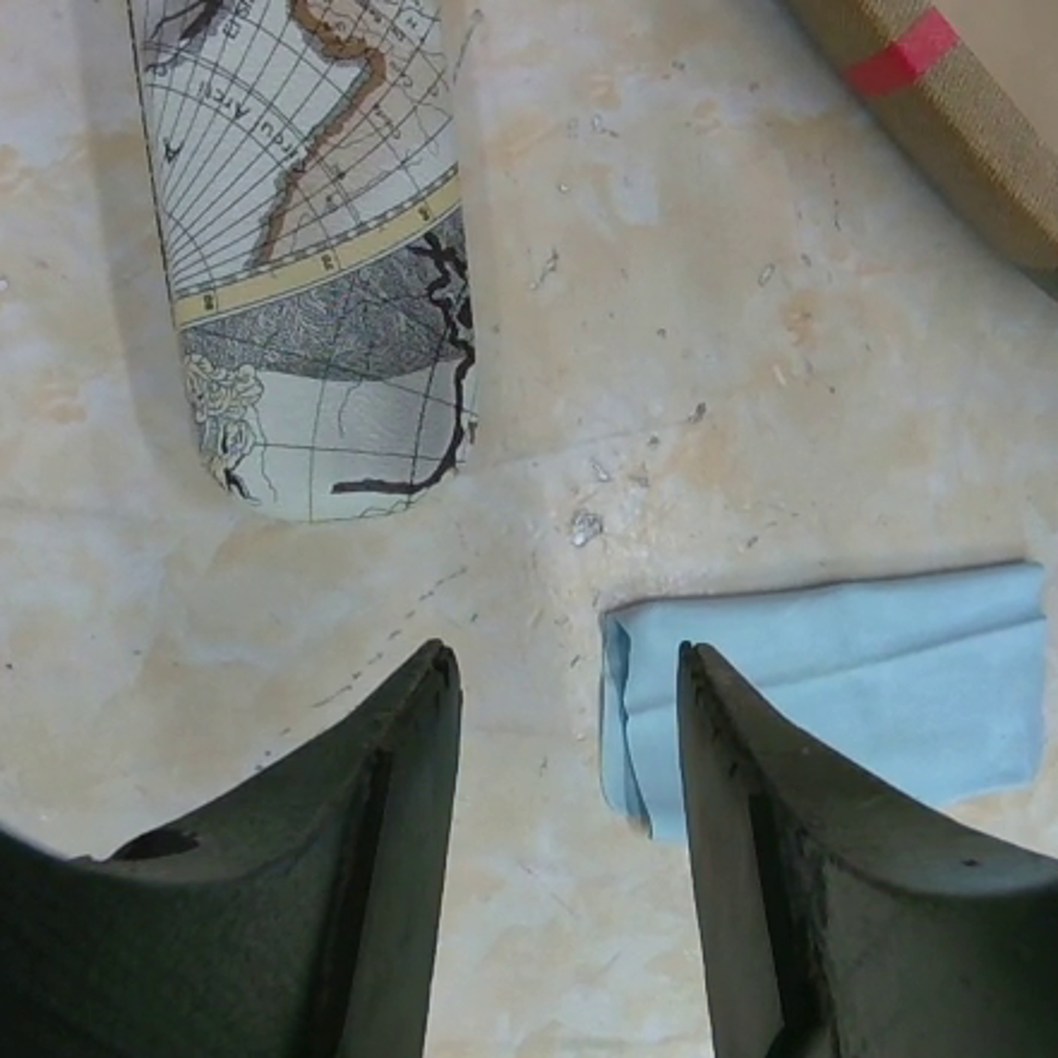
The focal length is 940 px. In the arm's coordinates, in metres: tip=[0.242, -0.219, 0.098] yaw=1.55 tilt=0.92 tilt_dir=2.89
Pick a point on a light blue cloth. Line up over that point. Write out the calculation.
Light blue cloth: at (912, 672)
Going straight down, the gripper lands at: (471, 632)
Offset right in the picture ≈ 0.129 m
Offset up in the picture ≈ -0.015 m
Picture right, in the arm's axes = (cos(yaw), sin(yaw)) = (cos(1.55), sin(1.55)) = (0.021, 1.000)
Picture up, in the arm's axes = (-sin(yaw), cos(yaw)) = (-1.000, 0.021)
Move = offset right × picture right + offset up × picture up = 0.129 × (0.021, 1.000) + (-0.015) × (-1.000, 0.021) = (0.018, 0.129) m
New position = tip + move = (0.242, -0.219) + (0.018, 0.129) = (0.260, -0.090) m
Length of the move = √(0.018² + 0.129²) = 0.130 m
Lined up before the move (within 0.02 m)? 0.130 ≥ 0.02, so no
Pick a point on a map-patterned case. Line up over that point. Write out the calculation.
Map-patterned case: at (293, 85)
Going straight down, the gripper lands at: (471, 632)
Offset right in the picture ≈ -0.042 m
Offset up in the picture ≈ 0.107 m
Picture right, in the arm's axes = (cos(yaw), sin(yaw)) = (cos(1.55), sin(1.55)) = (0.021, 1.000)
Picture up, in the arm's axes = (-sin(yaw), cos(yaw)) = (-1.000, 0.021)
Move = offset right × picture right + offset up × picture up = -0.042 × (0.021, 1.000) + 0.107 × (-1.000, 0.021) = (-0.108, -0.040) m
New position = tip + move = (0.242, -0.219) + (-0.108, -0.040) = (0.134, -0.259) m
Length of the move = √((-0.108)² + (-0.040)²) = 0.115 m
Lined up before the move (within 0.02 m)? 0.115 ≥ 0.02, so no
